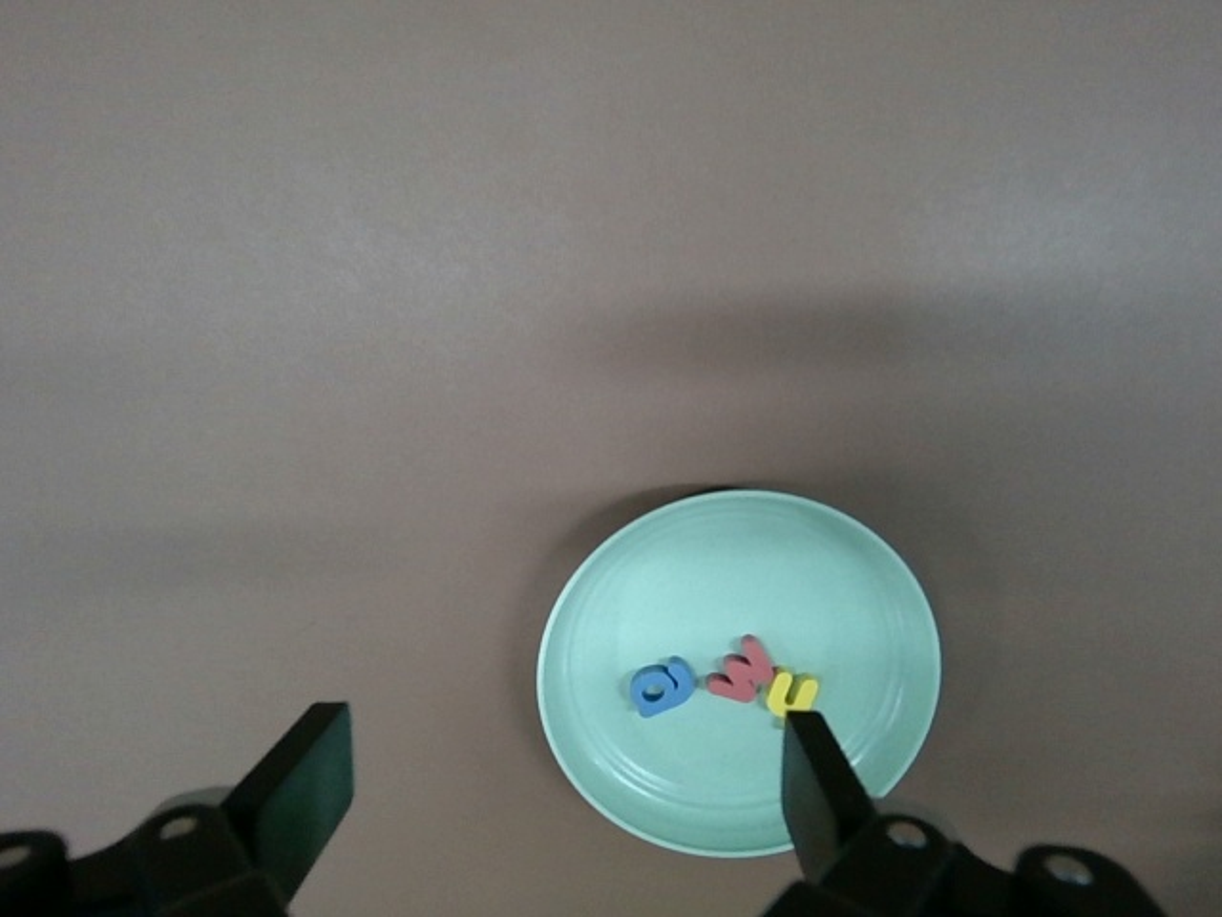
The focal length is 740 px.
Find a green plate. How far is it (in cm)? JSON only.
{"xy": [715, 568], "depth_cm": 37.6}
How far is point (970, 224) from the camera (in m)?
0.34
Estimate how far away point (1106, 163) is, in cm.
33.7
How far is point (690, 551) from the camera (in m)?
0.37
